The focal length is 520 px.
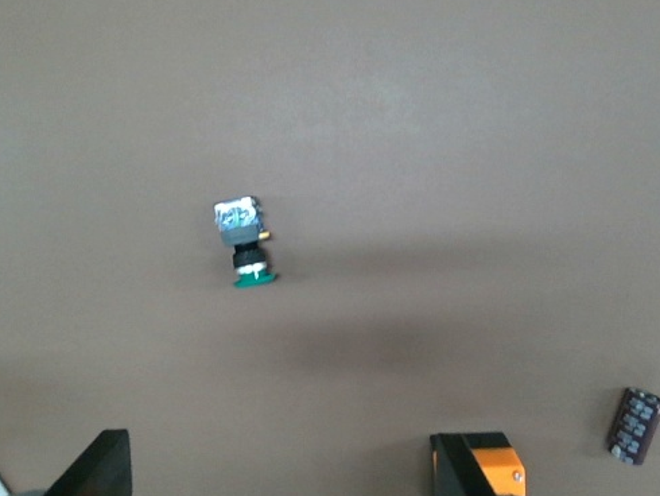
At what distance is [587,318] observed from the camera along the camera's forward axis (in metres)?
0.47

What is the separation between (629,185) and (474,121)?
0.14 m

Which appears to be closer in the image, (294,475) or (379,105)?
(379,105)

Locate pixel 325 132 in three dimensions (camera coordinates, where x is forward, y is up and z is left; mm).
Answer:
(465, 102, 4)

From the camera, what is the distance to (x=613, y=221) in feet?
1.51

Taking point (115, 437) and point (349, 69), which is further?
point (349, 69)

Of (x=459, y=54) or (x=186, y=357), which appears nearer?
(x=459, y=54)

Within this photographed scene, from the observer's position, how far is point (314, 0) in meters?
0.45

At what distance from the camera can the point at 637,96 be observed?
0.44 metres

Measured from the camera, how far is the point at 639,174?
1.484 feet

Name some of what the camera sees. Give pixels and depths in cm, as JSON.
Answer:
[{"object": "green-capped button", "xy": [244, 243], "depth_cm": 45.9}]

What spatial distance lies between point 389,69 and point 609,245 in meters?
0.25

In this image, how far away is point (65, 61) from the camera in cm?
47.2

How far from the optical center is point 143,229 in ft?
1.60

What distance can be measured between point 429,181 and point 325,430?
0.26m

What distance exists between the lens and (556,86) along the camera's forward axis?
447 mm

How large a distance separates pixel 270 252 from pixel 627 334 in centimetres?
33.3

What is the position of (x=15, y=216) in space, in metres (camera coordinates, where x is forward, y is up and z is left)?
(0.495, 0.031, 0.304)
